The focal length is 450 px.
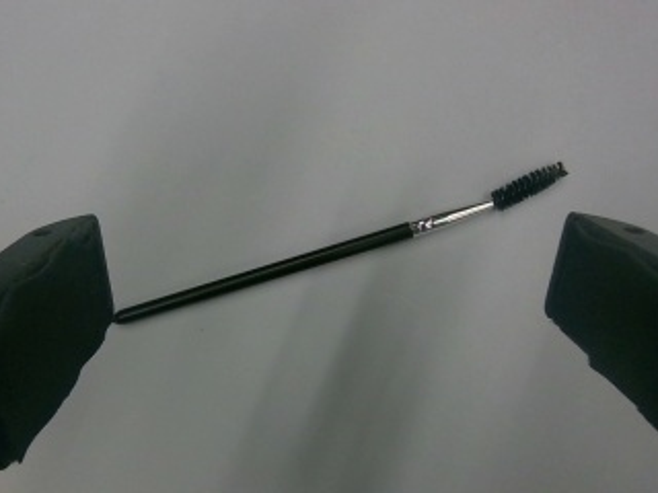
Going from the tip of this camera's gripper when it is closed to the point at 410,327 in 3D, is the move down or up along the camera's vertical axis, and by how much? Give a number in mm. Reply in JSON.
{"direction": "down", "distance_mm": 22}

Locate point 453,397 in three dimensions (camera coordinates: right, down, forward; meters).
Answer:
(0.042, 0.052, 0.157)

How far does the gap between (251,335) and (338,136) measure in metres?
0.081

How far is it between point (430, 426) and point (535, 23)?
0.150 metres

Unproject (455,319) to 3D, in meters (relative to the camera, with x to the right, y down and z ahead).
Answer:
(0.044, 0.026, 0.159)

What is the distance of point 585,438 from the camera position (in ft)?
0.503

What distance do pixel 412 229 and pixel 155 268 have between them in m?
0.098

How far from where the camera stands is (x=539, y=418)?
0.155 meters

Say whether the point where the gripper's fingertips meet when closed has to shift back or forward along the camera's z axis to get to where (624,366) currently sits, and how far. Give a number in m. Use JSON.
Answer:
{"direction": "back", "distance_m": 0.045}

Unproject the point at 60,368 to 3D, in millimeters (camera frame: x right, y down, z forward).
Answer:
(-41, 19, 65)

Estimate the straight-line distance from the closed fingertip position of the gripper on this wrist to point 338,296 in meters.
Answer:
0.051

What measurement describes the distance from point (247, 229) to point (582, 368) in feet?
0.412

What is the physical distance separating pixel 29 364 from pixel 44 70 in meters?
0.169

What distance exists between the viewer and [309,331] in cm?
16.2

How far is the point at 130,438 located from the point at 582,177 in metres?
0.189

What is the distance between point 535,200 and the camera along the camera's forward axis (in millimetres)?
162

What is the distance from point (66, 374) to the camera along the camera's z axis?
67 millimetres

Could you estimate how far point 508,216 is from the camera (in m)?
0.162

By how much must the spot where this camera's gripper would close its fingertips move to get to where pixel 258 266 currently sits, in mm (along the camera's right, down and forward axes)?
(-28, 1, 52)

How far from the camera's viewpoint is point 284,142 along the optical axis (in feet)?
0.555

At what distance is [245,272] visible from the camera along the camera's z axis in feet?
0.538

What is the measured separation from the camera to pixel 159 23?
177 millimetres
